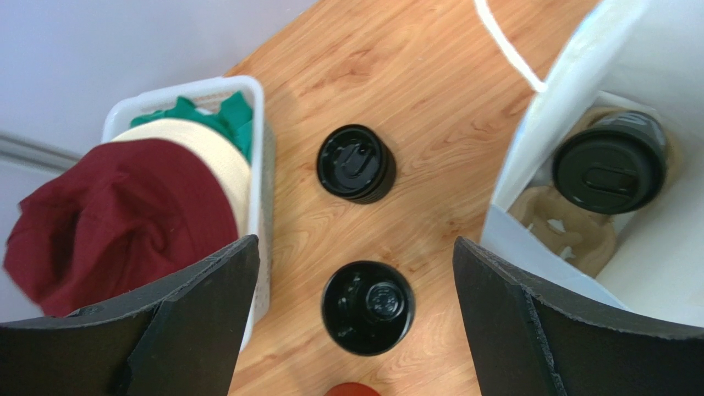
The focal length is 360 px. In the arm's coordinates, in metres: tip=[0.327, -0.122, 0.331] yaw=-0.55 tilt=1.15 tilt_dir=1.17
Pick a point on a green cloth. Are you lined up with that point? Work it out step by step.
Green cloth: at (227, 119)
Spot straight below the gripper: (435, 277)
Gap right in the image ≈ -0.226 m
Gap up in the image ≈ 0.182 m
Image right, in the arm's axes = (cos(yaw), sin(yaw)) = (cos(-0.55), sin(-0.55)) = (0.853, -0.523)
Image up, in the arm's axes = (-sin(yaw), cos(yaw)) = (0.523, 0.853)
Move = gap right × image right + gap up × image up = -0.226 × (0.853, -0.523) + 0.182 × (0.523, 0.853) = (-0.098, 0.273) m
Target = tip + move = (0.327, -0.122) + (-0.098, 0.273) = (0.229, 0.151) m
Distance to move = √((-0.098)² + 0.273²) = 0.290 m
Lined up (within 0.02 m)? 0.290 ≥ 0.02, so no
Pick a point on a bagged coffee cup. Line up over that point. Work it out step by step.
Bagged coffee cup: at (610, 171)
Spot straight below the gripper: (435, 277)
Gap right in the image ≈ 0.161 m
Gap up in the image ≈ 0.082 m
Image right, in the arm's axes = (cos(yaw), sin(yaw)) = (cos(-0.55), sin(-0.55)) = (0.853, -0.523)
Image up, in the arm's axes = (-sin(yaw), cos(yaw)) = (0.523, 0.853)
Move = gap right × image right + gap up × image up = 0.161 × (0.853, -0.523) + 0.082 × (0.523, 0.853) = (0.180, -0.014) m
Target = tip + move = (0.327, -0.122) + (0.180, -0.014) = (0.507, -0.136) m
Distance to move = √(0.180² + (-0.014)²) = 0.181 m
Already lined up (within 0.02 m)? 0.181 ≥ 0.02, so no
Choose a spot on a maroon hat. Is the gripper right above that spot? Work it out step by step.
Maroon hat: at (124, 214)
Spot straight below the gripper: (435, 277)
Gap right in the image ≈ -0.259 m
Gap up in the image ≈ 0.048 m
Image right, in the arm's axes = (cos(yaw), sin(yaw)) = (cos(-0.55), sin(-0.55)) = (0.853, -0.523)
Image up, in the arm's axes = (-sin(yaw), cos(yaw)) = (0.523, 0.853)
Move = gap right × image right + gap up × image up = -0.259 × (0.853, -0.523) + 0.048 × (0.523, 0.853) = (-0.196, 0.176) m
Target = tip + move = (0.327, -0.122) + (-0.196, 0.176) = (0.131, 0.054) m
Distance to move = √((-0.196)² + 0.176²) = 0.263 m
Lined up (within 0.02 m)? 0.263 ≥ 0.02, so no
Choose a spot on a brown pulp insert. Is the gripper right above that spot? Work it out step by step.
Brown pulp insert: at (562, 235)
Spot straight below the gripper: (435, 277)
Gap right in the image ≈ 0.140 m
Gap up in the image ≈ 0.044 m
Image right, in the arm's axes = (cos(yaw), sin(yaw)) = (cos(-0.55), sin(-0.55)) = (0.853, -0.523)
Image up, in the arm's axes = (-sin(yaw), cos(yaw)) = (0.523, 0.853)
Move = gap right × image right + gap up × image up = 0.140 × (0.853, -0.523) + 0.044 × (0.523, 0.853) = (0.142, -0.036) m
Target = tip + move = (0.327, -0.122) + (0.142, -0.036) = (0.469, -0.158) m
Distance to move = √(0.142² + (-0.036)²) = 0.146 m
Lined up (within 0.02 m)? 0.146 ≥ 0.02, so no
